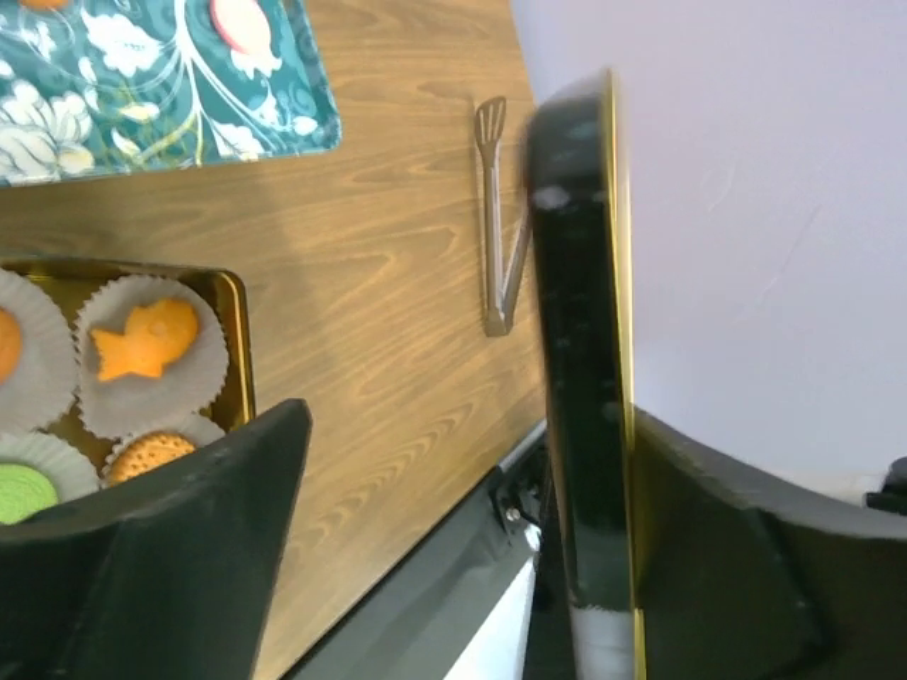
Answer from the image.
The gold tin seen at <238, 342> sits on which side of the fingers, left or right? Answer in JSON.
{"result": "left"}
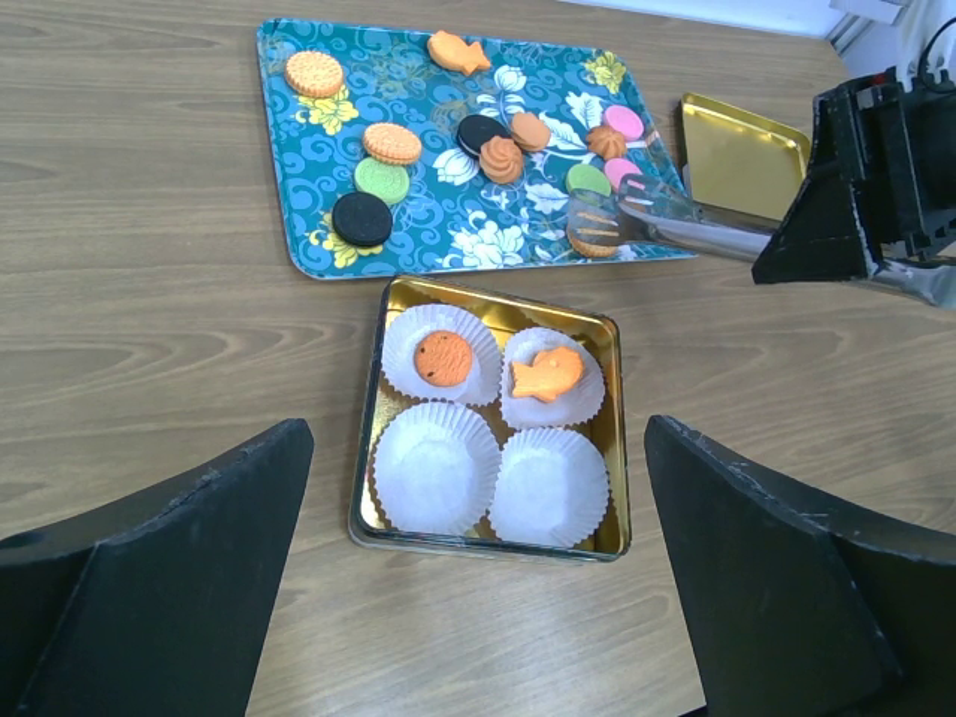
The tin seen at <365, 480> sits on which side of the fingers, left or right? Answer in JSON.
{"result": "left"}
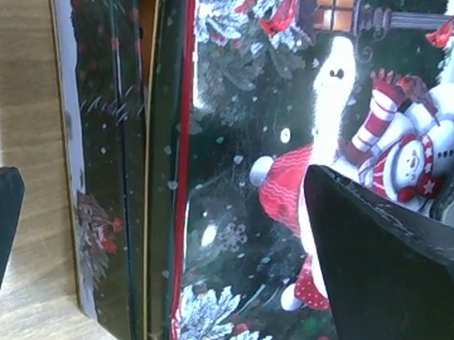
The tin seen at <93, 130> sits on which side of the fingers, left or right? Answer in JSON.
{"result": "left"}
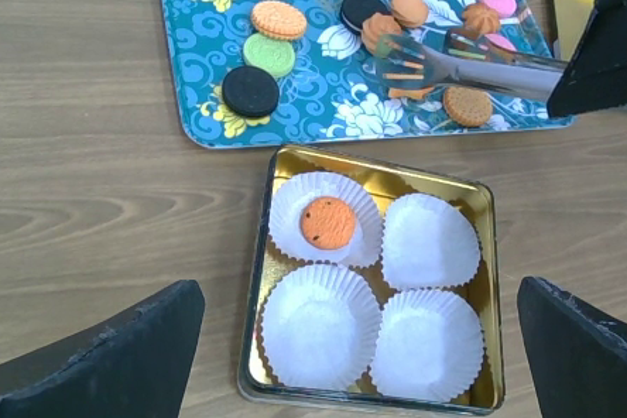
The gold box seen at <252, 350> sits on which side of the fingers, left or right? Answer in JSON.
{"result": "left"}
